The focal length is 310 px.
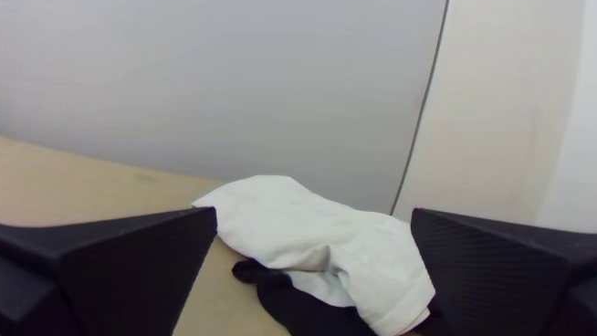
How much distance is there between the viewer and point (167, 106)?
0.553 metres

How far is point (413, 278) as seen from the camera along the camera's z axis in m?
0.270

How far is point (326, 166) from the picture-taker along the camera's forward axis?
28.09 inches

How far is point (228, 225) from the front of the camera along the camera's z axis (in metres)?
0.359

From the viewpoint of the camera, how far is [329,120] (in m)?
0.675

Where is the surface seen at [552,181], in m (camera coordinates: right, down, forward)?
(1.191, 0.098, 1.124)

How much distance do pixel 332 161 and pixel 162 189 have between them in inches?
15.33

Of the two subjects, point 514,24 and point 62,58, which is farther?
point 514,24

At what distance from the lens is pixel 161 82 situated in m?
0.534

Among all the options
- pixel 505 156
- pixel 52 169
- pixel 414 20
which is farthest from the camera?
pixel 505 156

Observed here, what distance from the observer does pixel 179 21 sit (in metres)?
0.504

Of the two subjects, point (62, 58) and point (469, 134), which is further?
point (469, 134)

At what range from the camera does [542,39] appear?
80.4 centimetres

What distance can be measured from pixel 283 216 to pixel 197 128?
307 mm

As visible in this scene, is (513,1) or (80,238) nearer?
(80,238)

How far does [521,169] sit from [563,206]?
40.2 centimetres

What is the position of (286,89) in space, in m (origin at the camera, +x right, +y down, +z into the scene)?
(-0.026, -0.157, 0.620)

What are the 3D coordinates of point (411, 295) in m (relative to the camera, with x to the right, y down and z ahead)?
(0.100, 0.118, 0.256)

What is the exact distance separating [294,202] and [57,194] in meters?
0.331

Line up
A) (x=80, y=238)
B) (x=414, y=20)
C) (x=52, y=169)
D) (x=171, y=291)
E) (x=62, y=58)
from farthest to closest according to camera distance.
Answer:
(x=414, y=20), (x=62, y=58), (x=52, y=169), (x=171, y=291), (x=80, y=238)

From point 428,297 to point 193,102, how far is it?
1.666ft

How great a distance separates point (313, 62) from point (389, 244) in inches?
16.91

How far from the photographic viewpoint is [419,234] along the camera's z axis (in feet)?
0.326
